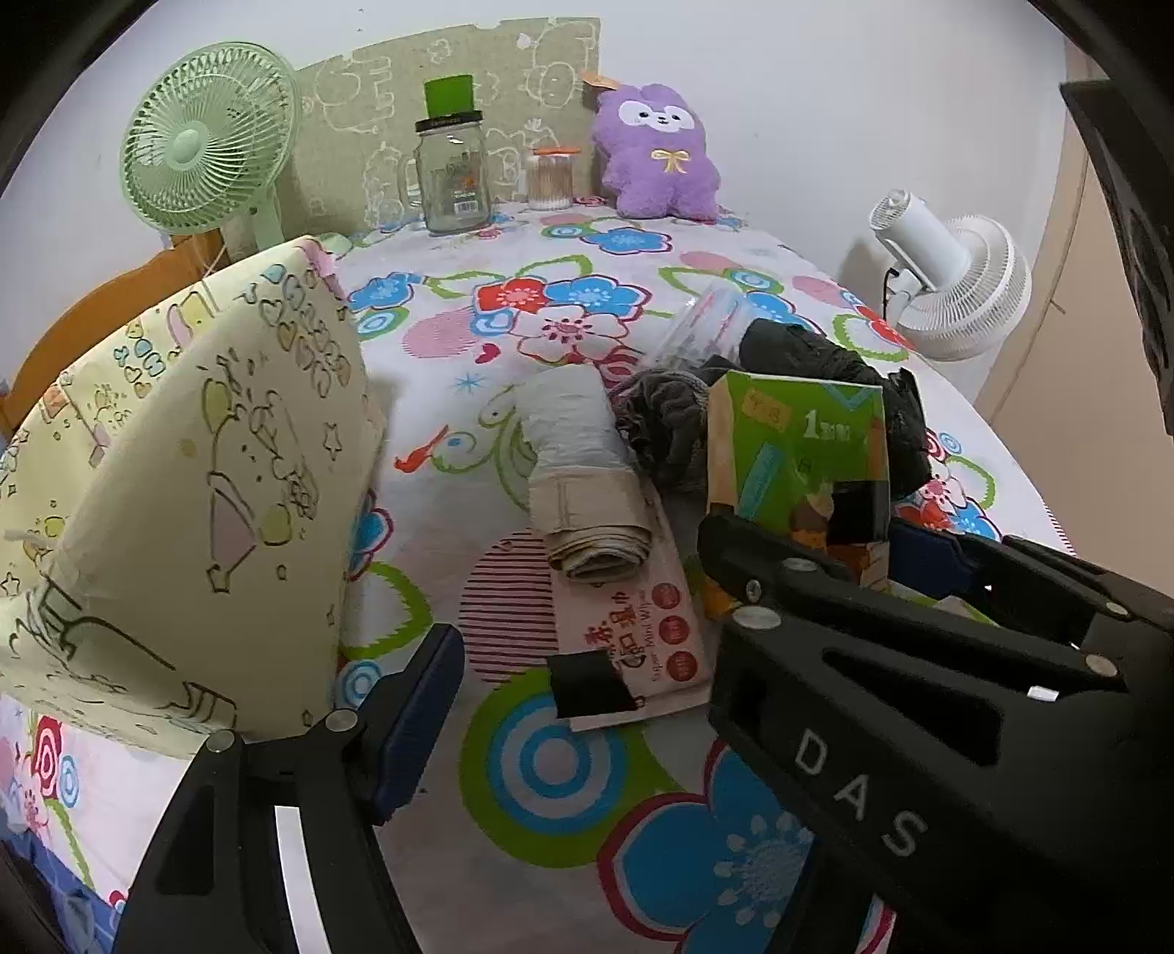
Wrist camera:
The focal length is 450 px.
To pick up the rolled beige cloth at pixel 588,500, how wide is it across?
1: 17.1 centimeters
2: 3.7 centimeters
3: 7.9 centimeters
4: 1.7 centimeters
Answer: 2
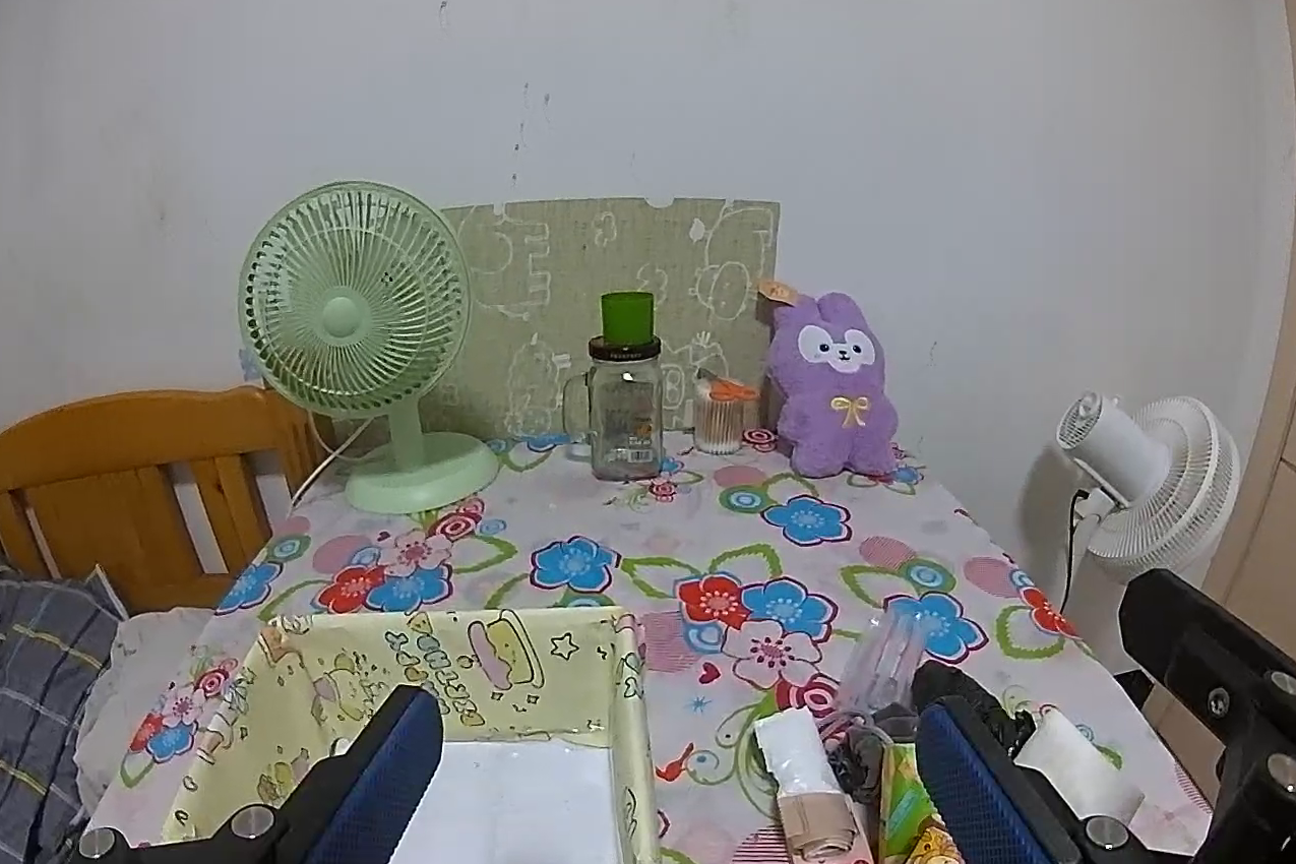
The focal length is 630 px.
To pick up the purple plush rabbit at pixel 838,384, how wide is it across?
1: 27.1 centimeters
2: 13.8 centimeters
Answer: 2
